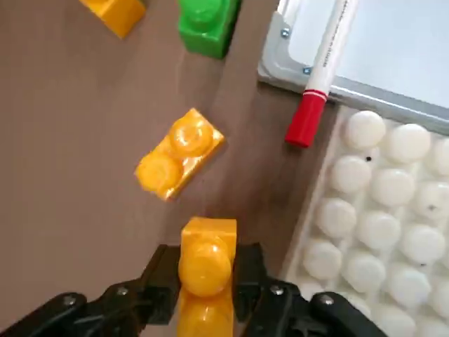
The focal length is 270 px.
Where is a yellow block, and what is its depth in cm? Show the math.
Location: (164, 170)
Edges: (146, 189), (208, 122)
Apparent size = √((208 − 146)² + (189 − 122)²) = 91 px
Real size ≈ 5.9 cm
Distance from the camera = focal length × real size / apparent size = 270 × 5.9 / 91 = 17.5 cm
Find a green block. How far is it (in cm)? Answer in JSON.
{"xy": [206, 22], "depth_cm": 17.4}
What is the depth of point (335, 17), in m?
0.176
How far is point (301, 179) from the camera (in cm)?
22.4
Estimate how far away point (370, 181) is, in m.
0.188
